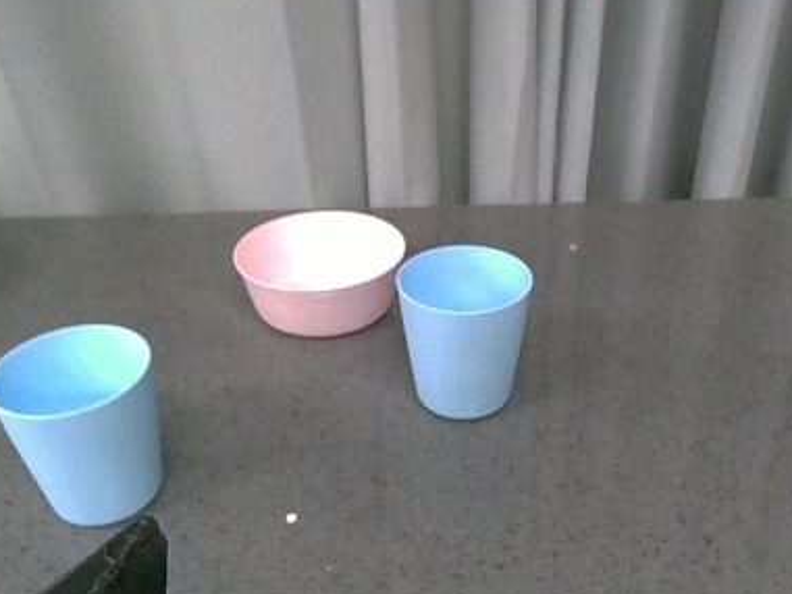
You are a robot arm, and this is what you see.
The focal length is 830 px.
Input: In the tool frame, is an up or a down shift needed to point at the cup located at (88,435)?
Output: down
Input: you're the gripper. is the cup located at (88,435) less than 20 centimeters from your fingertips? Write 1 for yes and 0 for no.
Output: 0
